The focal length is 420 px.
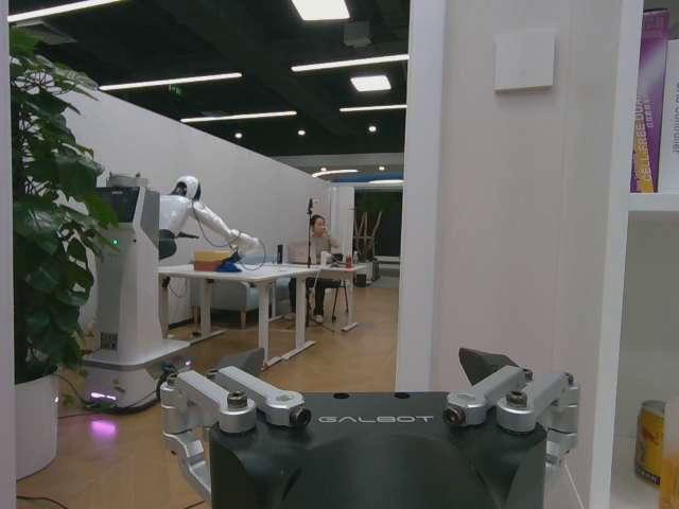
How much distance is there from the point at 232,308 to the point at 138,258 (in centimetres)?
216.1

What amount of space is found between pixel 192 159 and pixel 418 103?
14.336 feet

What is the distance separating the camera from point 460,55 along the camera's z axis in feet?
2.322

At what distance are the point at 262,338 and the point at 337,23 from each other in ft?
15.169

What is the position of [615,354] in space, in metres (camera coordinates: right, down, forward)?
(0.284, 0.099, 0.426)

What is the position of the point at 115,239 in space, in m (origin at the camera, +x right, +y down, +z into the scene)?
(-1.278, -0.110, 2.363)

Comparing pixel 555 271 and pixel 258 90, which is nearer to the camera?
pixel 555 271

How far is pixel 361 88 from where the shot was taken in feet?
22.608

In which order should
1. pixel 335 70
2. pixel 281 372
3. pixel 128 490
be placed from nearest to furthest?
pixel 128 490 → pixel 281 372 → pixel 335 70

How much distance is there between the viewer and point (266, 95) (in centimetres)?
714.6

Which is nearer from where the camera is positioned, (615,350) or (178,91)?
(615,350)

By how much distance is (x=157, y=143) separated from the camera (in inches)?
164.64

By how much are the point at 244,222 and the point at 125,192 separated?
3097 mm

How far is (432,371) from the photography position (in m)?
0.743

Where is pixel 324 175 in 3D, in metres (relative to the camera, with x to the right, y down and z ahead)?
(-0.270, -1.392, 7.006)

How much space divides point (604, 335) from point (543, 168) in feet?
1.116

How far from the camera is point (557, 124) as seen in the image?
0.665 metres

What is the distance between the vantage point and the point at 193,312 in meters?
4.608

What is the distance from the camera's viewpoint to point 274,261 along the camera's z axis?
4.808m

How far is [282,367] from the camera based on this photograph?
3.373 meters

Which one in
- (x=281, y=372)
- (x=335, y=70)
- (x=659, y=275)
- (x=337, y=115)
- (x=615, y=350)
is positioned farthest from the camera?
(x=337, y=115)

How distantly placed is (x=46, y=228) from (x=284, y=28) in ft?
17.748

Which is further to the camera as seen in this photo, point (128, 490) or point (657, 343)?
point (128, 490)
